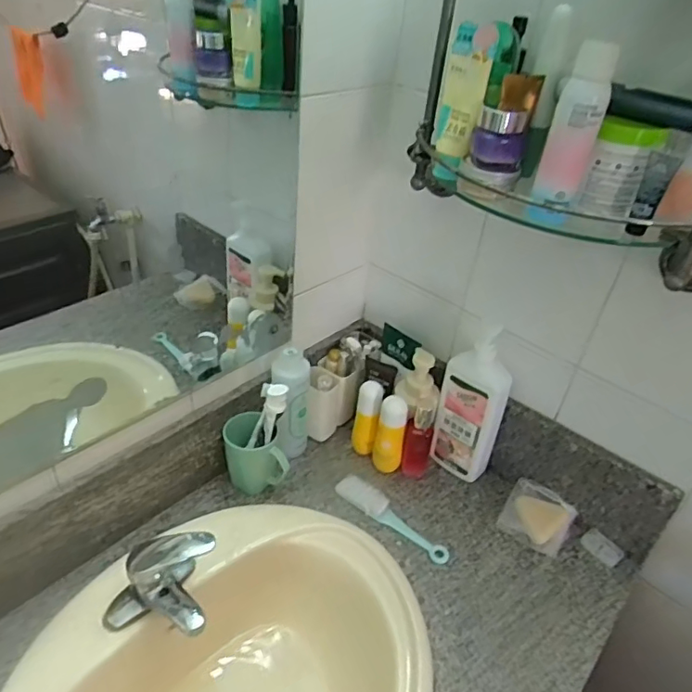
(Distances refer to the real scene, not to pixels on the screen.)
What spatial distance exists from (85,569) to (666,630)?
2.952 feet

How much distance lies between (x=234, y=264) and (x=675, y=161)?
0.812m

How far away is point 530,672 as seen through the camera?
0.687m

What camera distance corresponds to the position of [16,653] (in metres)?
0.670

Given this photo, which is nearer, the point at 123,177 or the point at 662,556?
the point at 662,556

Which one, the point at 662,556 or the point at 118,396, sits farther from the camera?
the point at 118,396

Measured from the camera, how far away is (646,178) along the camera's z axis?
21.21 inches

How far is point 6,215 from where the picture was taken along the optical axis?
144.6 cm

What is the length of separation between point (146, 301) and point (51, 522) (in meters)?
0.649

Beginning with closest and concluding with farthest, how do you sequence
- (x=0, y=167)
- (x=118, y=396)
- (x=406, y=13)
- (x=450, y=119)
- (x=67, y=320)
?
(x=450, y=119) → (x=406, y=13) → (x=118, y=396) → (x=67, y=320) → (x=0, y=167)

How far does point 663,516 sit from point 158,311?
1021 millimetres

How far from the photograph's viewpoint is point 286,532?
2.635 feet

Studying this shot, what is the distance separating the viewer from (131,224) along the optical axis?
4.778ft

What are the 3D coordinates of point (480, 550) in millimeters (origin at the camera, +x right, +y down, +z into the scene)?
(205, 310, 828)

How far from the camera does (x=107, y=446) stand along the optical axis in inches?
27.86

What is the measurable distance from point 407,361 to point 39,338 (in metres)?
0.739

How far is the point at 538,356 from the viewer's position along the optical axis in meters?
0.826

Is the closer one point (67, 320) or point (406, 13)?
point (406, 13)

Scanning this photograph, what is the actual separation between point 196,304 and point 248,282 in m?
0.202

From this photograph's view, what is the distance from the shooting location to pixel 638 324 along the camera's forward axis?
70.0 cm

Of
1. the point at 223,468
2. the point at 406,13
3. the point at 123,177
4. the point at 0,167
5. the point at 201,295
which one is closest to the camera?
the point at 406,13

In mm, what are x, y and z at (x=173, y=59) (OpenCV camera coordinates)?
(-281, -465, 887)

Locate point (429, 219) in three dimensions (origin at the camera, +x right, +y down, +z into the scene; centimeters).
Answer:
(13.0, -19.8, 85.3)
